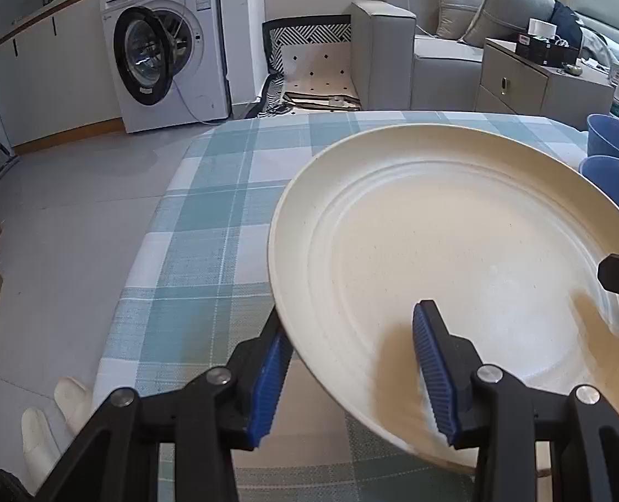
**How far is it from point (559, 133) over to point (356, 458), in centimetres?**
Just about 58.8 centimetres.

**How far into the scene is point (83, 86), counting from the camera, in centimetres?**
Point (83, 86) sits about 145.7 centimetres away.

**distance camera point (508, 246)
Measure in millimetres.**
I'd say 158 millimetres.

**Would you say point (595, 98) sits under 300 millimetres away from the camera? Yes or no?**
no

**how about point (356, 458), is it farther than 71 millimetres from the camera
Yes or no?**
yes

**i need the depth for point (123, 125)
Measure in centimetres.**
Approximately 165.6 centimetres.

